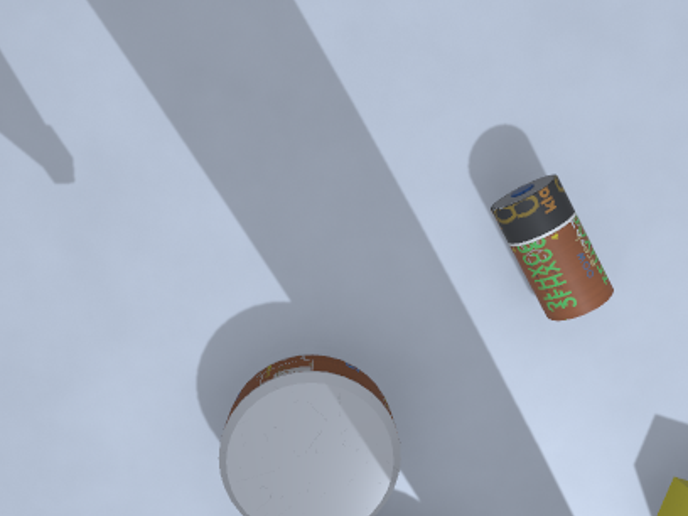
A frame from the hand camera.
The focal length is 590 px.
Input: What's the distance from my viewpoint to the can @ (309, 449)?
Output: Its depth is about 26.8 cm.
Input: Between the battery @ (553, 248) and pixel (577, 479), which is further from where the shot was taken?
Output: Pixel (577, 479) is further away.
Input: From this vantage point, how far off is pixel (378, 456)?
Output: About 27.0 cm.
Input: Estimate the distance from the camera to pixel (557, 370).
Output: I'd estimate 30.6 cm.
Input: Calculate the distance from the can @ (309, 449) to the battery @ (553, 248).
Output: I'd say 14.3 cm.
Input: Tell me the distance from the viewpoint to pixel (81, 105).
Output: Looks like 27.8 cm.
Input: how far pixel (577, 479) from pixel (378, 456)
Output: Straight line: 12.2 cm.
